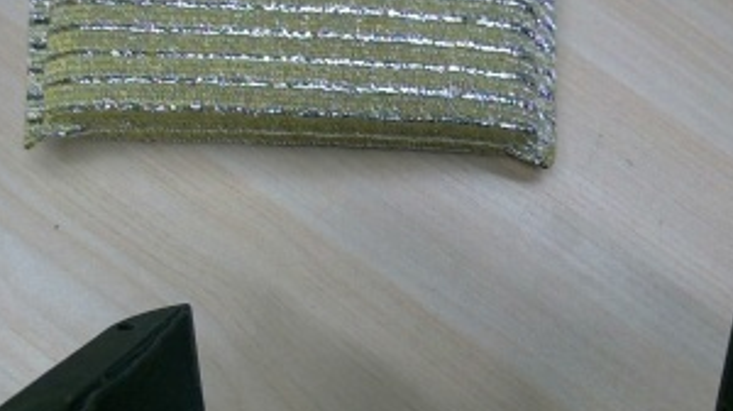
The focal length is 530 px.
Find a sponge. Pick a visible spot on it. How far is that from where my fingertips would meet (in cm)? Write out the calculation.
Where the fingertips would meet: pixel (451, 319), depth: about 11.2 cm
Sponge: pixel (296, 72), depth: about 13.0 cm
Ahead = object depth - fingertip depth = 13.0 - 11.2 = 1.8 cm
Right of the fingertips: about -3.7 cm
Down from the fingertips: about -6.0 cm
Straight-line distance = sqrt(ahead^2 + right^2 + down^2) = sqrt(1.8^2 + (-3.7)^2 + (-6.0)^2) = 7.3 cm
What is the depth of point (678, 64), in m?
0.15
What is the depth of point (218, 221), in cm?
13.4
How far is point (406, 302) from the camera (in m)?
0.13
